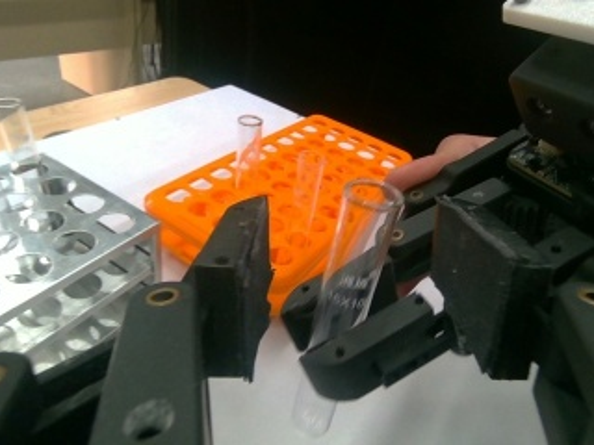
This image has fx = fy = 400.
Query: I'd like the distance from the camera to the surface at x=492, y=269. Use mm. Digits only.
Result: 76
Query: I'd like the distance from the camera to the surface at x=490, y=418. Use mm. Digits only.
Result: 245
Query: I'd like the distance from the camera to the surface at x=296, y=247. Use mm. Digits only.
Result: 270
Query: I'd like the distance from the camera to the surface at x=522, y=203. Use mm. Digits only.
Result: 140
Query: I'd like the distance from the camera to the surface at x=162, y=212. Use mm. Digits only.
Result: 276
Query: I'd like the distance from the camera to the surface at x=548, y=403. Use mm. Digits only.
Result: 68
